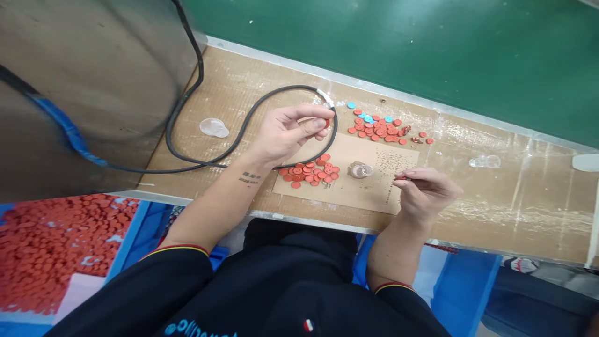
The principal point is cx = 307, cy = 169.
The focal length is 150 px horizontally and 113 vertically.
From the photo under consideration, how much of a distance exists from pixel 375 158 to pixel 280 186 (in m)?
0.22

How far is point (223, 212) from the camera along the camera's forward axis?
214 mm

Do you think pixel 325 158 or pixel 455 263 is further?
pixel 455 263

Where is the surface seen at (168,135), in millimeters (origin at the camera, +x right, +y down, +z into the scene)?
(-247, -79, 260)

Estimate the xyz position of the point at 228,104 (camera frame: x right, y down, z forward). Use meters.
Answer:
(-0.153, -0.166, 0.283)

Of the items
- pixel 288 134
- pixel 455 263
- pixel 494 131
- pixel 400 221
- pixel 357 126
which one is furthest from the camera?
pixel 455 263

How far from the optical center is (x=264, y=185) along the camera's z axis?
0.951ft

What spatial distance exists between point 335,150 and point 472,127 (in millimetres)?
365

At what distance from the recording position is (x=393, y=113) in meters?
0.33

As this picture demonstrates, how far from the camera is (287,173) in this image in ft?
0.95

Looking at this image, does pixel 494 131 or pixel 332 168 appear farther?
pixel 494 131

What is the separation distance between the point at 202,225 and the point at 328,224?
219 millimetres

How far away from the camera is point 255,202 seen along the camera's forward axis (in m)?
0.28

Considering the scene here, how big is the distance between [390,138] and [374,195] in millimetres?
170

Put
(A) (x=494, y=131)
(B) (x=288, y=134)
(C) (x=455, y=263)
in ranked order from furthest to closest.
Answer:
(C) (x=455, y=263), (A) (x=494, y=131), (B) (x=288, y=134)

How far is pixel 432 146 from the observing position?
34.3cm

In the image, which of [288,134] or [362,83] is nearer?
[288,134]

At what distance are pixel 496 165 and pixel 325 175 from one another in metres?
0.43

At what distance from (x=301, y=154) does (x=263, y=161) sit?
112mm

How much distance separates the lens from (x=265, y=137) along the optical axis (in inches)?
6.81

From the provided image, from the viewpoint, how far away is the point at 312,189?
295mm

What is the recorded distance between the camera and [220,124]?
25.8cm

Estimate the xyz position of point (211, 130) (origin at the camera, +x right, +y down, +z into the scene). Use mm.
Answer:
(-169, -91, 257)
